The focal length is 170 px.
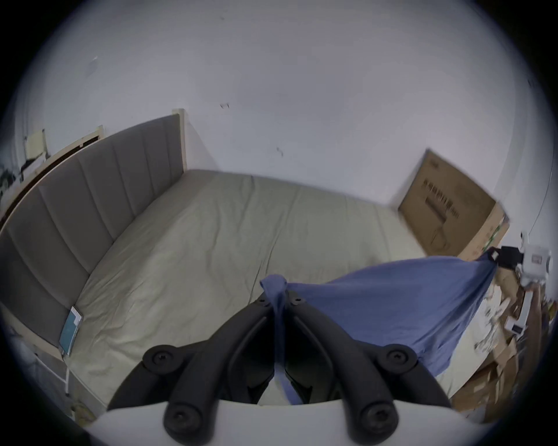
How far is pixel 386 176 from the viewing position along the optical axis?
0.894 meters

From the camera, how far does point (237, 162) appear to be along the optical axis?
91.5 cm

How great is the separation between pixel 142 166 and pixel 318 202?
853mm

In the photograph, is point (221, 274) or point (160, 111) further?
point (160, 111)

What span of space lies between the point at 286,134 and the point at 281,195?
338 millimetres

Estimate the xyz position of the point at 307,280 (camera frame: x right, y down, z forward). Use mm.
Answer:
(84, 170, 478)

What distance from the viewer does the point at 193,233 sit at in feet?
1.744

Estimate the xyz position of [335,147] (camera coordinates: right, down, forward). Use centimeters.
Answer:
(31.2, -42.5, 82.2)

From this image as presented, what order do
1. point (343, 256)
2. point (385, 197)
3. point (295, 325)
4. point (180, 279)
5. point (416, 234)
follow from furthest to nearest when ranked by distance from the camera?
point (385, 197)
point (416, 234)
point (343, 256)
point (180, 279)
point (295, 325)

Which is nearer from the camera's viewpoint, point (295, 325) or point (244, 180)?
point (295, 325)

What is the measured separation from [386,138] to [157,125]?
3.919 feet

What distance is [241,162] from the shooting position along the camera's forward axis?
2.999ft

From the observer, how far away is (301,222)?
2.244 feet

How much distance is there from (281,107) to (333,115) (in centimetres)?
27.1

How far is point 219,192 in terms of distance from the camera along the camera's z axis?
0.750 metres

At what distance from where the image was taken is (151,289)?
13.60 inches

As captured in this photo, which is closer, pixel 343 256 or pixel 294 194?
pixel 343 256

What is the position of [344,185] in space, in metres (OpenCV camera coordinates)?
(0.409, -0.238, 0.965)

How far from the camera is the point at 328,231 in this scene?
2.205 feet

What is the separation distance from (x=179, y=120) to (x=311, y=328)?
3.411 feet

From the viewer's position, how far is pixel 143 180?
0.544 meters

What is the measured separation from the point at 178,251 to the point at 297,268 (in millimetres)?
384

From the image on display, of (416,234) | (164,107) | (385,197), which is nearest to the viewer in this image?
(164,107)
